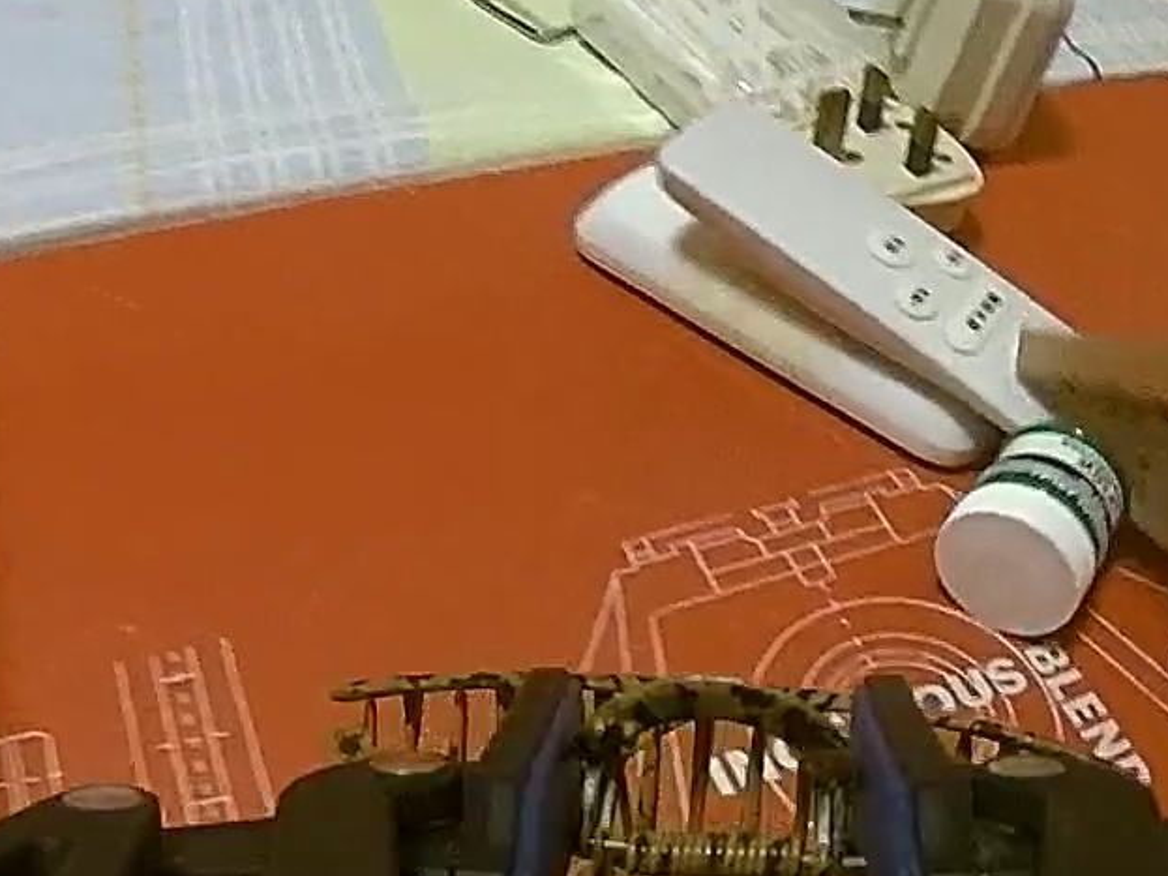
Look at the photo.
Prompt: If the frame were rotated by two half-turns, where would the small white bottle at pixel (x=1024, y=537) sit relative to the remote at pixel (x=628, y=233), left or right?
A: right
B: left
Response: A

Prompt: Suppose the remote and the small white bottle at pixel (x=1024, y=537) swapped spots. In the image, which side of the small white bottle at pixel (x=1024, y=537) would the remote then be on: right or left?
A: right
B: left
Response: A

Prompt: If fog creeps into the image from the top edge, which of the small white bottle at pixel (x=1024, y=537) or the remote is swallowed first?
A: the small white bottle
B: the remote
Response: B

